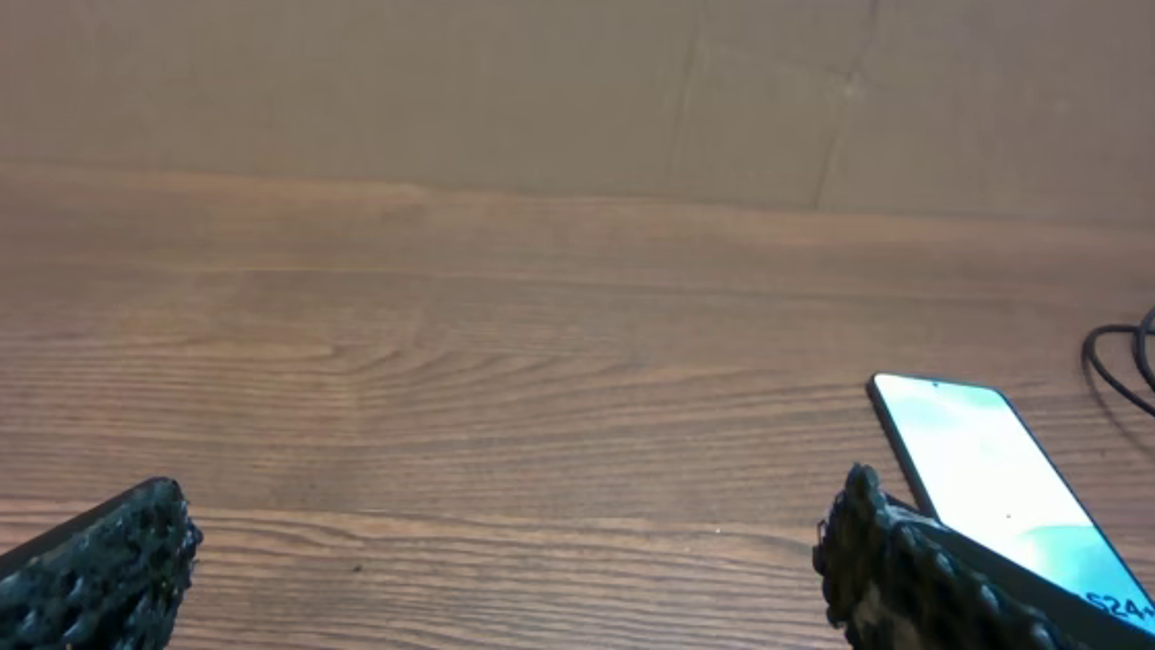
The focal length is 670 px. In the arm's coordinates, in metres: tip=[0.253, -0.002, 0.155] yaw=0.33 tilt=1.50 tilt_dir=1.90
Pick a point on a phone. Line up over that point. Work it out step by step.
Phone: at (986, 483)
Going straight down, the gripper lands: below the picture
Offset right in the picture ≈ 0.244 m
Offset up in the picture ≈ 0.169 m
Picture right, in the arm's axes = (cos(yaw), sin(yaw)) = (cos(0.33), sin(0.33)) = (0.946, 0.324)
Picture up, in the arm's axes = (-sin(yaw), cos(yaw)) = (-0.324, 0.946)
Move = offset right · picture right + offset up · picture up = 0.244 · (0.946, 0.324) + 0.169 · (-0.324, 0.946) = (0.176, 0.239) m
Target = tip + move = (0.253, -0.002) + (0.176, 0.239) = (0.429, 0.237) m
Distance to move = √(0.176² + 0.239²) = 0.297 m
Already lined up (within 0.02 m)? 0.297 ≥ 0.02, so no
